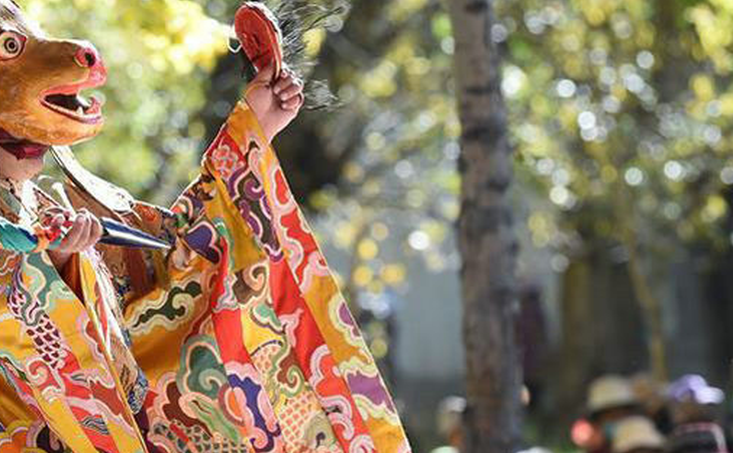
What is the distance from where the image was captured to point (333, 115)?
2828cm

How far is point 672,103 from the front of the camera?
97.9 ft

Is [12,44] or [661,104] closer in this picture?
[12,44]

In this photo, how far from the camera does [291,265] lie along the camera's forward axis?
9.87 metres

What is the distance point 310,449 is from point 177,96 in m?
16.7

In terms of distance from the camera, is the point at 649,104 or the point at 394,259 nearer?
the point at 649,104

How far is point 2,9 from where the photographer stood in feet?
30.8

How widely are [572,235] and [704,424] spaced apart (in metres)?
18.0

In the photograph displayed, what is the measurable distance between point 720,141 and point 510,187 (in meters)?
13.9

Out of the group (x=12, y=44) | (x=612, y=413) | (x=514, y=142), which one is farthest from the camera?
(x=612, y=413)

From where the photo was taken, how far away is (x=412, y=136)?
1185 inches

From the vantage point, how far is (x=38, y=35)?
9.39 m

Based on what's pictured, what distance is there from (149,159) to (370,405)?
1701 centimetres

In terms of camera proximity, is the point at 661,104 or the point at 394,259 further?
the point at 394,259

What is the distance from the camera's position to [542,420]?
40017 millimetres

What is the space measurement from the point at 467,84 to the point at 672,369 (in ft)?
106

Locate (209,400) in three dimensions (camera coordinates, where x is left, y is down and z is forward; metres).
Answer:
(0.40, 0.44, 9.73)

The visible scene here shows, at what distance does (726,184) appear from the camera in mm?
30539

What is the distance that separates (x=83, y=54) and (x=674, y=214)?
2137 cm

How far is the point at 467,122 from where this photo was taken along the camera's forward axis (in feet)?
48.9

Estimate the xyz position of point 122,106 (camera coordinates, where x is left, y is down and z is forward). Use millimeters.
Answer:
(1642, -809, 25723)

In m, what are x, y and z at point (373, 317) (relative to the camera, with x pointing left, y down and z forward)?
(-0.05, 0.64, 26.62)

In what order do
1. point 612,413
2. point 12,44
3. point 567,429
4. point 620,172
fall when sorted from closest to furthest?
point 12,44 → point 612,413 → point 620,172 → point 567,429
